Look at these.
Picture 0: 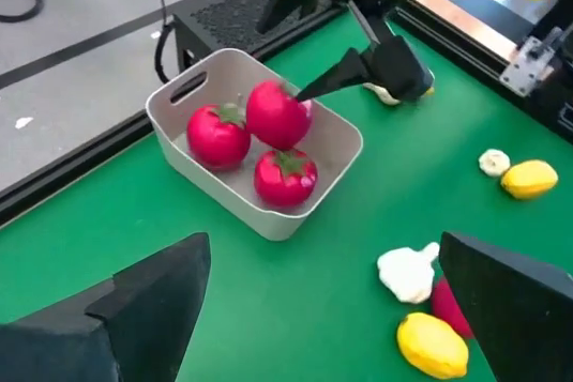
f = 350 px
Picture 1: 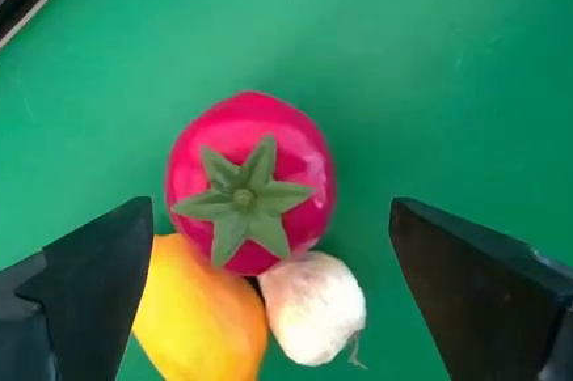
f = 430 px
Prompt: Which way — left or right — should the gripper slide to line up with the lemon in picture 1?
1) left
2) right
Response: 1) left

